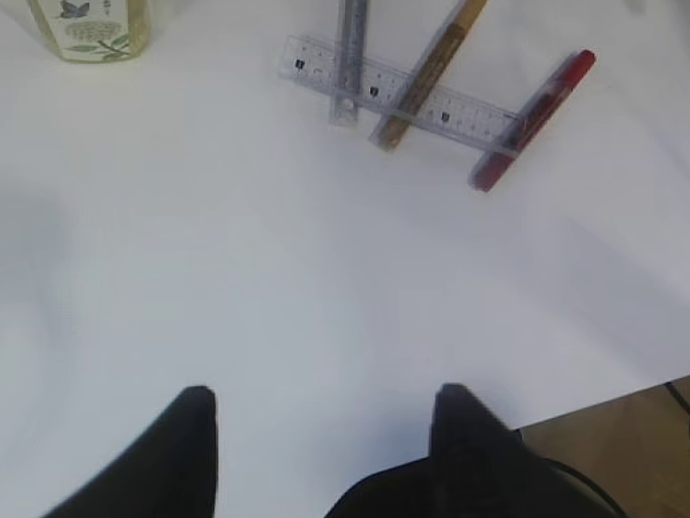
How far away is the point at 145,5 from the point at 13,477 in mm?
272

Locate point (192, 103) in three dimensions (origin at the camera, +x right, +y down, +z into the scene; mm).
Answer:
(-94, -96, 401)

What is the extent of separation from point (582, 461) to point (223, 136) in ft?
3.872

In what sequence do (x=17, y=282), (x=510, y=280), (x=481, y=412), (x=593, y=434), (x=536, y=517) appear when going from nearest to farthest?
1. (x=536, y=517)
2. (x=481, y=412)
3. (x=17, y=282)
4. (x=510, y=280)
5. (x=593, y=434)

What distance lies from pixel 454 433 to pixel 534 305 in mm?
364

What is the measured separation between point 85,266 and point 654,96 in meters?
0.408

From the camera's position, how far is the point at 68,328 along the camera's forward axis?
0.371m

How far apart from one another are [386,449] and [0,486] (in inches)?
8.78

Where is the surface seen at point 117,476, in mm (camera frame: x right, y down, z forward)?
(-30, 29, 85)

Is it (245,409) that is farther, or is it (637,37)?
(637,37)

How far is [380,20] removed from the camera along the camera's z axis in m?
0.439

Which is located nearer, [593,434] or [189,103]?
[189,103]

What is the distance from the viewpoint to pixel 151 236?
15.25 inches

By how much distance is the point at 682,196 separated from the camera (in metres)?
0.486

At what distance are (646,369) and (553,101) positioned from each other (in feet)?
0.640

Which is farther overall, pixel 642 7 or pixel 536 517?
pixel 642 7

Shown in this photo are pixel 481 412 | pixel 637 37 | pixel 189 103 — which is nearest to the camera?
pixel 481 412

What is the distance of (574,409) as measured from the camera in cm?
44.9

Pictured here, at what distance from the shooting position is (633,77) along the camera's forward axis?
1.590 ft

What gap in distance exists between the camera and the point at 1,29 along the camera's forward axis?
37.7 cm

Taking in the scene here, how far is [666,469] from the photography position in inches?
54.10

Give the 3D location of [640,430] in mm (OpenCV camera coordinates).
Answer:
(595, 348, 1368)

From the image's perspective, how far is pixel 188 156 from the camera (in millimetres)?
397
